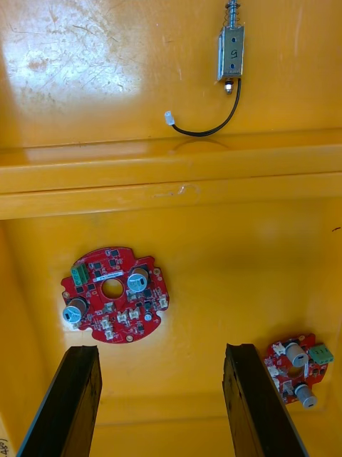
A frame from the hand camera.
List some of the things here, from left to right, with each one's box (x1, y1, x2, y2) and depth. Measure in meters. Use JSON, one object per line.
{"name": "red circuit board", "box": [61, 247, 169, 343], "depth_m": 0.247}
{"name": "red circuit board", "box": [264, 333, 328, 404], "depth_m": 0.282}

